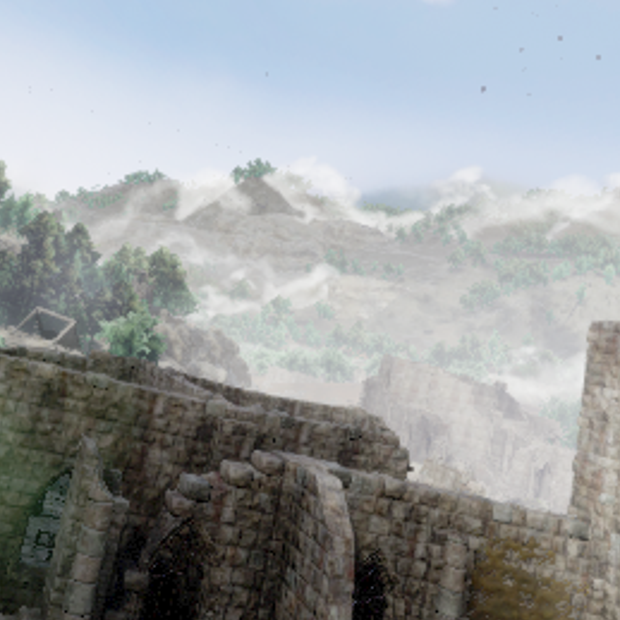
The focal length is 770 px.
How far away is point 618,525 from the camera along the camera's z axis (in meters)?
25.7

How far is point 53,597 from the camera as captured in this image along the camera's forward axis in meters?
18.9

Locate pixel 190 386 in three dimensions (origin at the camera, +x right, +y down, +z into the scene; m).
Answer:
(-4.55, 2.70, 28.45)

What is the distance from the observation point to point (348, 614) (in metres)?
19.3

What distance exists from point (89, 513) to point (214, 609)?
4.28m

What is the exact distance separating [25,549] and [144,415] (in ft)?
27.2

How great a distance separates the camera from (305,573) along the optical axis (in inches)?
793

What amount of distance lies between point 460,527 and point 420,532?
127cm

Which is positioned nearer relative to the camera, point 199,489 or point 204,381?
point 199,489

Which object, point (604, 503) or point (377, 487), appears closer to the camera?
point (377, 487)

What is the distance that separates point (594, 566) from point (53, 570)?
51.0 ft

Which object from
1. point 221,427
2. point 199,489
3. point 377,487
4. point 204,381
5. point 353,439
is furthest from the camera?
point 204,381

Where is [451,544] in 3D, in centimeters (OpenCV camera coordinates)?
(345, 611, 2344)

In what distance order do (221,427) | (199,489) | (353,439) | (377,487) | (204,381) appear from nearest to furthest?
1. (199,489)
2. (377,487)
3. (221,427)
4. (353,439)
5. (204,381)

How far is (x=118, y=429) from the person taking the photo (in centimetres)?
2353

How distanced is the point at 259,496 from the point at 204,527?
1657 millimetres

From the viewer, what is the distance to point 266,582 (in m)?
21.3

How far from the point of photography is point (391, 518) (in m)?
23.1

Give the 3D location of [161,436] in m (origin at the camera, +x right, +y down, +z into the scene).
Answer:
(-4.74, 3.83, 24.16)

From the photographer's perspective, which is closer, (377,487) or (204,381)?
(377,487)

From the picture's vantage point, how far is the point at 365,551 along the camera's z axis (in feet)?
74.7

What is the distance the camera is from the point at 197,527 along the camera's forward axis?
20.7 metres

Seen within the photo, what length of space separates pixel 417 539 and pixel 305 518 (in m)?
4.19
